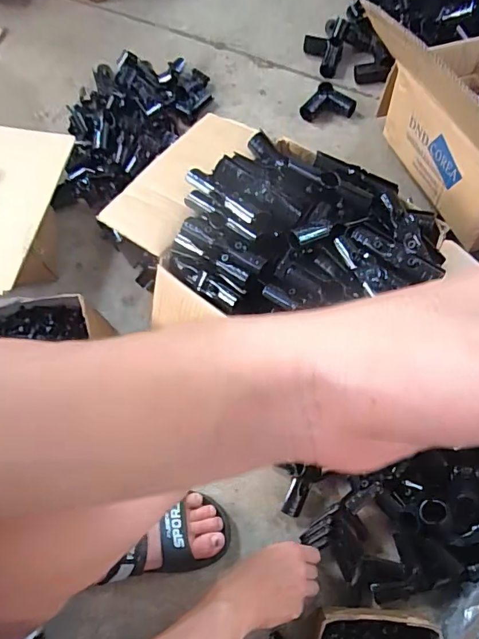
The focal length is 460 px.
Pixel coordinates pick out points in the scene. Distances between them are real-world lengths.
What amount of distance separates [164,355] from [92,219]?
0.775 meters

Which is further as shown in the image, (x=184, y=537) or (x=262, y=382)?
(x=184, y=537)

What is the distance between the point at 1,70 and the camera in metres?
1.110

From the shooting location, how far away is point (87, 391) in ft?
0.622

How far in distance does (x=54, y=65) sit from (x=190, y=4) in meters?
0.333

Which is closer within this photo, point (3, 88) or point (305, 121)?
point (305, 121)

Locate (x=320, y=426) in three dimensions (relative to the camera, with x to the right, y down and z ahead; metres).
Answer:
(0.027, 0.036, 0.140)

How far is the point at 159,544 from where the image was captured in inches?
22.95

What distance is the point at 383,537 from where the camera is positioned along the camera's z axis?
59.3cm

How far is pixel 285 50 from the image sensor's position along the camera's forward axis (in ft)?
3.546

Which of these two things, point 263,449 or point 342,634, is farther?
point 342,634

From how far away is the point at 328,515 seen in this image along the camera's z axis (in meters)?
0.592

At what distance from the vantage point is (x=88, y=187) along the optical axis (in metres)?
0.916

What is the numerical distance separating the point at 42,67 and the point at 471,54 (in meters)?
0.859

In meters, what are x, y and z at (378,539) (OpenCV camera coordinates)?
(0.201, 0.315, 0.589)

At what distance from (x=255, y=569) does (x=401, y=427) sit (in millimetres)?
444

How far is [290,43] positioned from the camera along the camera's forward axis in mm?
1078

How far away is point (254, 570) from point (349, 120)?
831 mm

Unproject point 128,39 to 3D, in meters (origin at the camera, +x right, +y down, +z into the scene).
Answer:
(-0.219, -0.586, 1.108)

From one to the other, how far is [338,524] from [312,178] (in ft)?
1.575

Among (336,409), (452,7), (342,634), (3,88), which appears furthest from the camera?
(3,88)

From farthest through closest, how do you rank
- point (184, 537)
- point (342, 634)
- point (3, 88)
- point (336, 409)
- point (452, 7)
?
point (3, 88) → point (452, 7) → point (184, 537) → point (342, 634) → point (336, 409)

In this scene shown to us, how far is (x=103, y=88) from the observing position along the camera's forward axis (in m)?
0.997
